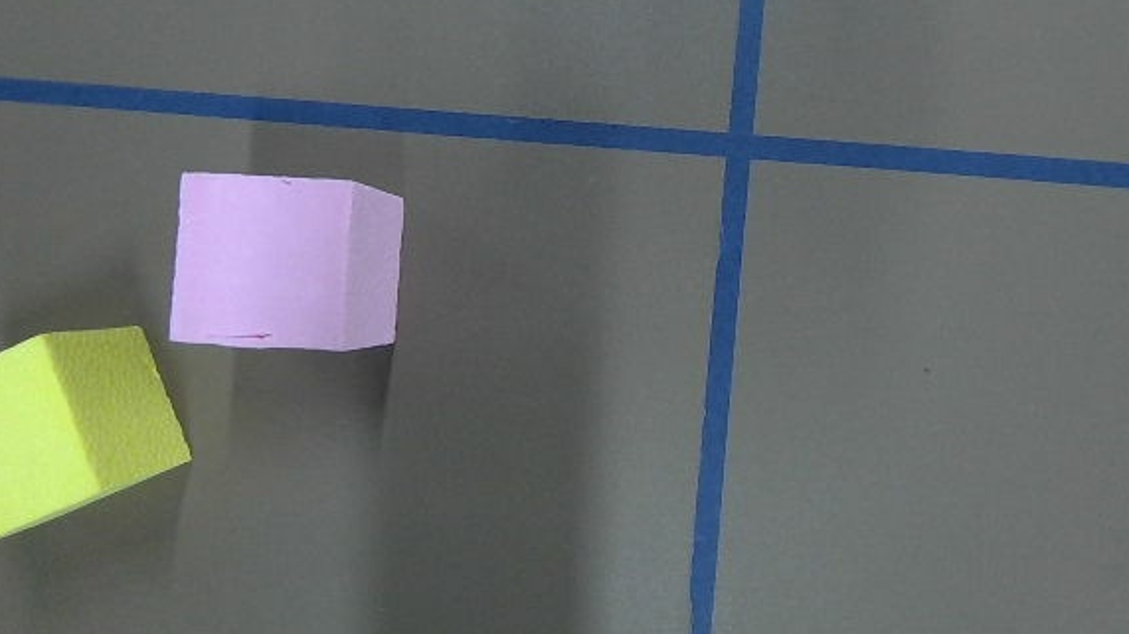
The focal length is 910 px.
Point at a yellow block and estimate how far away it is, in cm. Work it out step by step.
Location: (82, 421)
Edge pixels: (28, 340), (91, 499)
Size in the image = √((91 − 28)² + (499 − 340)²) = 171 px
Real size ≈ 6.1 cm
Depth = focal length × real size / size in the image = 910 × 6.1 / 171 = 32.5 cm
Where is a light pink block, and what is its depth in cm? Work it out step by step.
Location: (289, 259)
Edge pixels: (177, 255), (398, 271)
Size in the image = √((398 − 177)² + (271 − 255)²) = 222 px
Real size ≈ 8.1 cm
Depth = focal length × real size / size in the image = 910 × 8.1 / 222 = 33.2 cm
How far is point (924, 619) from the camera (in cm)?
36.1
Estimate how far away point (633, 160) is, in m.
0.376
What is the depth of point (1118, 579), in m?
0.358
